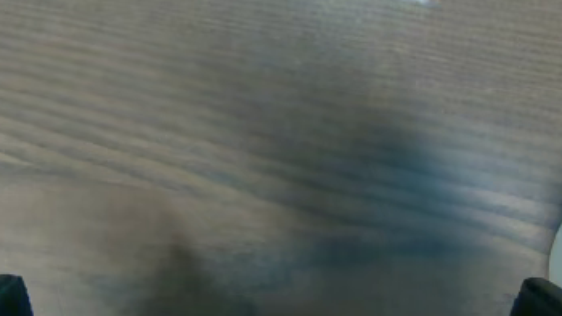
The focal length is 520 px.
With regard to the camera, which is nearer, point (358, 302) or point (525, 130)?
point (358, 302)

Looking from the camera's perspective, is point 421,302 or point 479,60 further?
point 479,60

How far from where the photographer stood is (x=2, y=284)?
8.8cm

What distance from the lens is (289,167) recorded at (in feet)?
0.647

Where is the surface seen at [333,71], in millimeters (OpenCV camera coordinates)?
(21, -36, 215)

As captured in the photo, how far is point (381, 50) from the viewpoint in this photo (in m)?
0.220

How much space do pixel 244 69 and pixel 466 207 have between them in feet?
0.331

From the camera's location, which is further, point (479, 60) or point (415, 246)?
point (479, 60)

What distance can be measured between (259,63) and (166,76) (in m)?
0.039

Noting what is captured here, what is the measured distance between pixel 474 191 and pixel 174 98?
12.1cm

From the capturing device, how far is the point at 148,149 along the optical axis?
7.86 inches

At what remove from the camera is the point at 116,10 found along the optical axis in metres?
0.227

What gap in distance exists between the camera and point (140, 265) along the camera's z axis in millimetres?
182

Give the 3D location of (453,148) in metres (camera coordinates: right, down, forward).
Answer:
(0.066, -0.004, 0.201)

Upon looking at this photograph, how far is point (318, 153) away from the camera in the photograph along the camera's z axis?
20.0 centimetres

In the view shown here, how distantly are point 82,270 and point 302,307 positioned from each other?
76mm

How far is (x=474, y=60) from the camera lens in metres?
0.218

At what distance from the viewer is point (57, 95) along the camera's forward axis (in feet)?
0.687

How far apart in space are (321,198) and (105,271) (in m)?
0.080

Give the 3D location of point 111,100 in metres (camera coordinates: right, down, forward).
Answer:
(-0.069, -0.024, 0.209)

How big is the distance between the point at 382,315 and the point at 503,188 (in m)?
0.065
